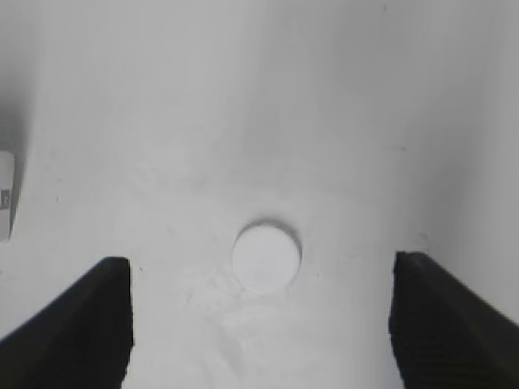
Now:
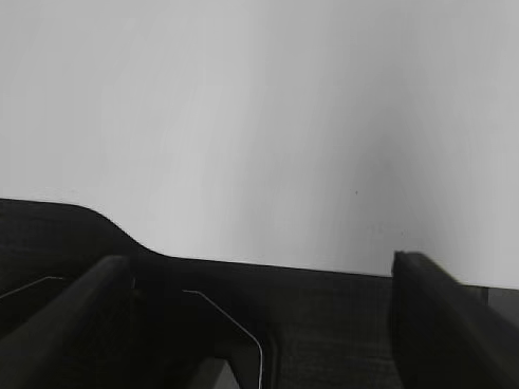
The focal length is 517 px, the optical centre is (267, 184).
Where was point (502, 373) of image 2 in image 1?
on the gripper
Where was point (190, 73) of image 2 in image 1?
out of view
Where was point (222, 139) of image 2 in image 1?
out of view
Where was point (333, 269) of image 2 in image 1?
out of view
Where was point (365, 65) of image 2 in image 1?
out of view
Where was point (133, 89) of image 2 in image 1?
out of view
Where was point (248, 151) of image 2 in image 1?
out of view
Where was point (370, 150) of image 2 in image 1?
out of view
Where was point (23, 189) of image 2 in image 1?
out of view
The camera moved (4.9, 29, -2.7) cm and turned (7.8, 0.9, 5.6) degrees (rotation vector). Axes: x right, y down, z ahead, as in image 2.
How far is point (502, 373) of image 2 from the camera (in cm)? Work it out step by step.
Same point in image 1: it moves with the camera, so can't triangulate
Depth by eye ≈ 7.3 cm
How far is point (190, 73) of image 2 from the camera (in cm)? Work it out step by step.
Same point in image 1: out of view, so can't triangulate
Depth by eye ≈ 30.3 cm
